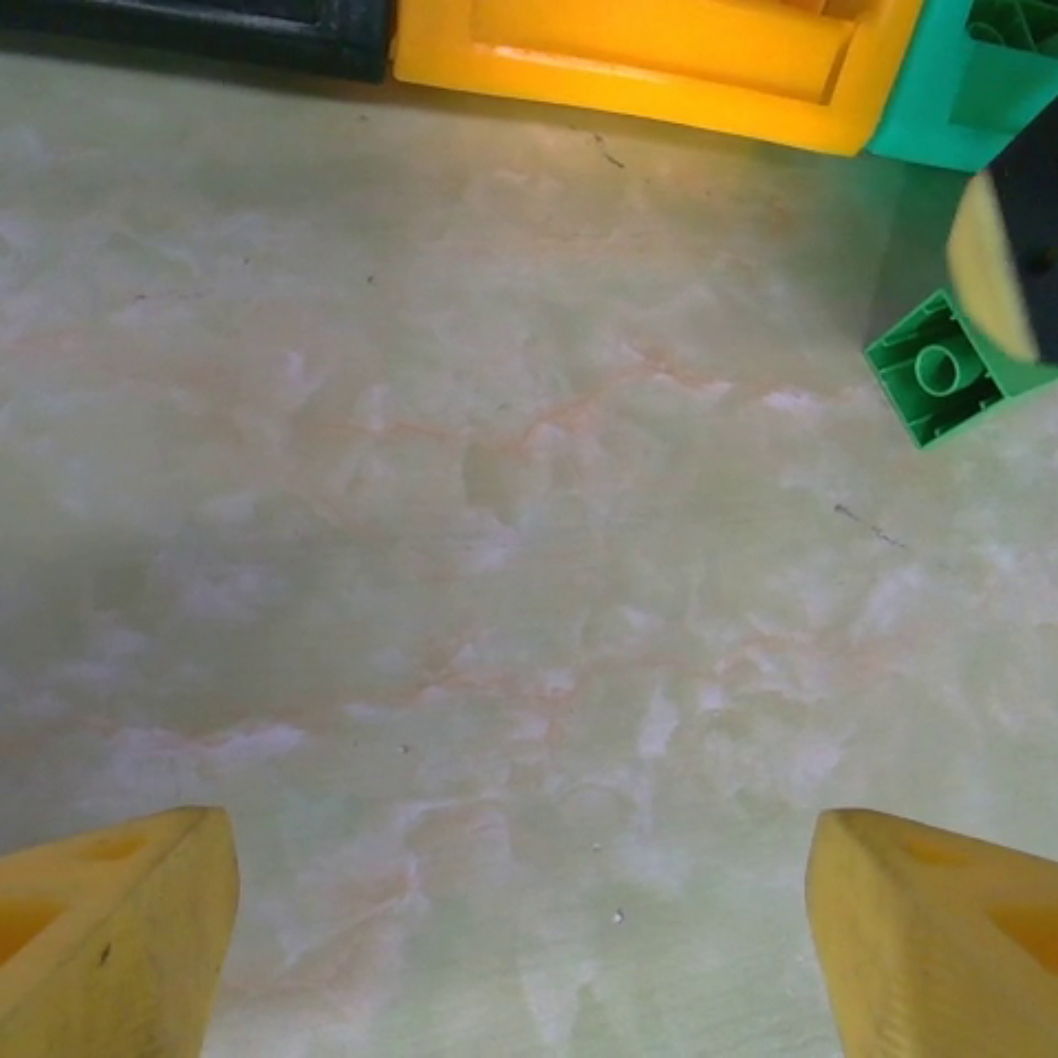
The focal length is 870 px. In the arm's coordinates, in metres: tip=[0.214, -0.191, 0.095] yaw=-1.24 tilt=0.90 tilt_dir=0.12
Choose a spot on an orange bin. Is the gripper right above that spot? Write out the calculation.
Orange bin: at (783, 71)
Spot straight below the gripper: (412, 824)
Gap right in the picture ≈ 0.072 m
Gap up in the picture ≈ 0.171 m
Picture right, in the arm's axes = (cos(yaw), sin(yaw)) = (cos(-1.24), sin(-1.24)) = (0.325, -0.946)
Picture up, in the arm's axes = (-sin(yaw), cos(yaw)) = (0.946, 0.325)
Move = gap right * picture right + gap up * picture up = 0.072 * (0.325, -0.946) + 0.171 * (0.946, 0.325) = (0.185, -0.013) m
New position = tip + move = (0.214, -0.191) + (0.185, -0.013) = (0.399, -0.204) m
Length of the move = sqrt(0.185^2 + (-0.013)^2) = 0.185 m
Lined up (within 0.02 m)? 0.185 >= 0.02, so no
